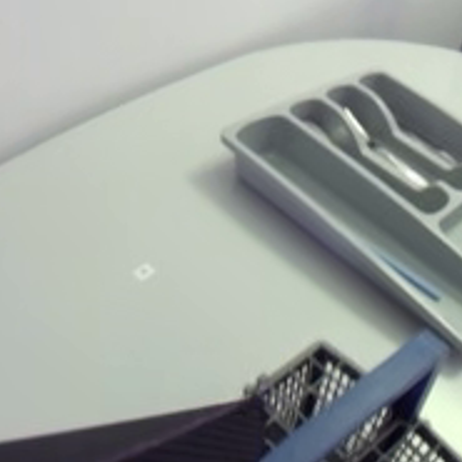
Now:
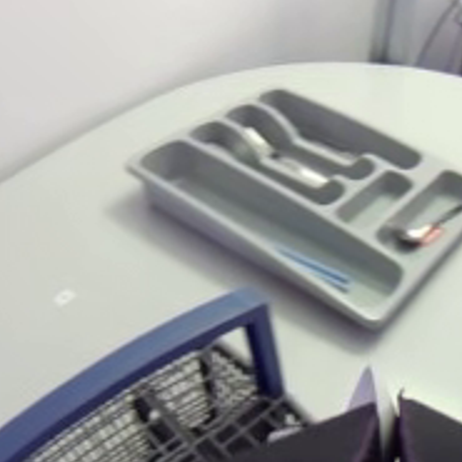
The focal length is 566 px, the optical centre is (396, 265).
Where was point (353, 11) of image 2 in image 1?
out of view
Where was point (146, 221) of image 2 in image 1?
[232, 195]
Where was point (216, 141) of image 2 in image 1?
[313, 119]
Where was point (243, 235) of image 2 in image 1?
[347, 237]
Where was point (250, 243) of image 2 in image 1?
[354, 246]
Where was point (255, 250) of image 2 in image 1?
[358, 254]
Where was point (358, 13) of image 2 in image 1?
out of view
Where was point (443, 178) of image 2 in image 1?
out of view
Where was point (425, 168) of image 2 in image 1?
out of view
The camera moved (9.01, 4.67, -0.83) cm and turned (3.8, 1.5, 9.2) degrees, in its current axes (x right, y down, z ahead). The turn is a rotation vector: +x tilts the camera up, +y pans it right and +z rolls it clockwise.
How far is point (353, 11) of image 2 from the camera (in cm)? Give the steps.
Match in image 1: out of view, so can't triangulate
Depth ≈ 128.2 cm
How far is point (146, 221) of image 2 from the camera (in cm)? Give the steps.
Match in image 1: (232, 195)
Lens distortion: too large to triangulate
Depth ≈ 61.7 cm
